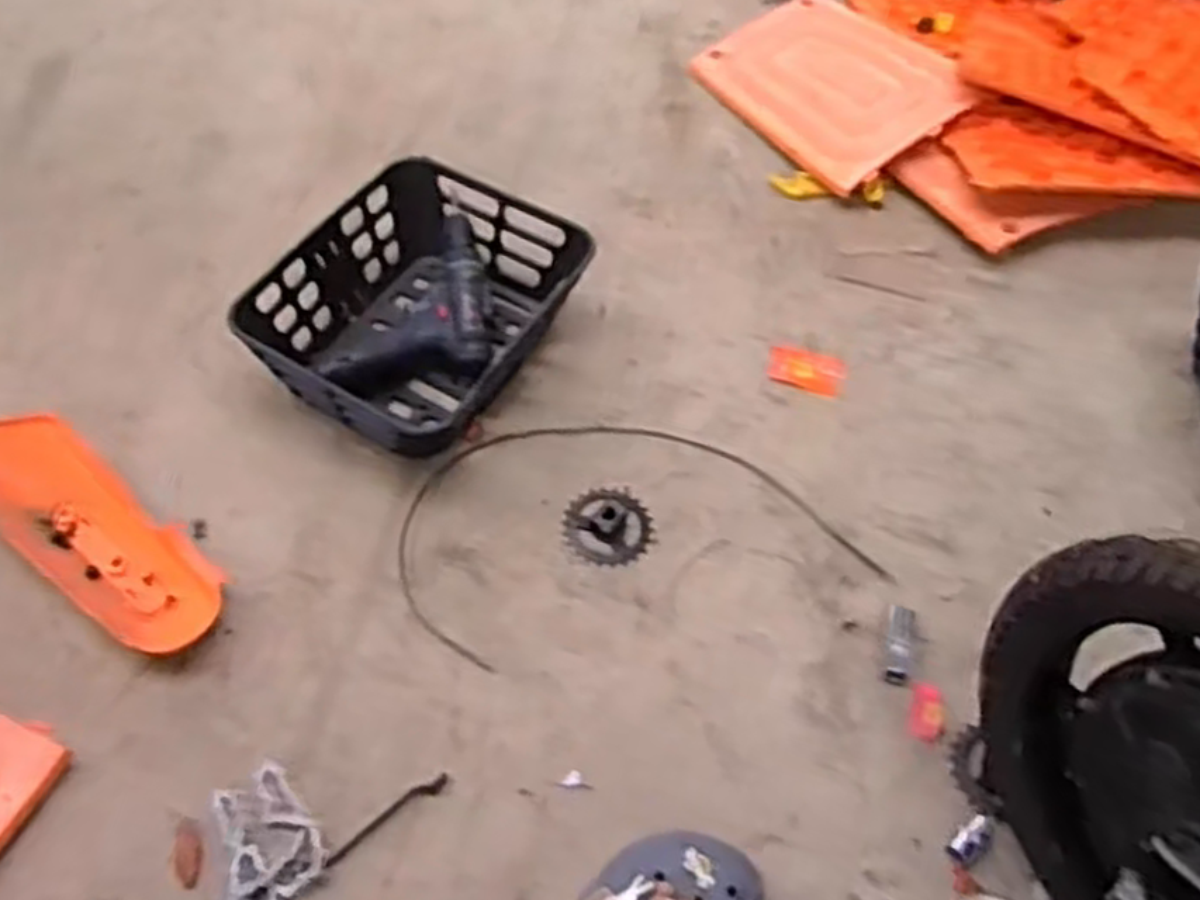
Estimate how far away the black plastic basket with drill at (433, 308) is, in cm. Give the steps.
Edge pixels: (510, 195), (315, 410)
True size: about 30.4 cm
Size in the image = sqrt((510 - 315)^2 + (410 - 195)^2) = 290 px
Focal length: about 1070 px
Distance from the camera = focal length * true size / size in the image = 1070 * 30.4 / 290 = 112.2 cm
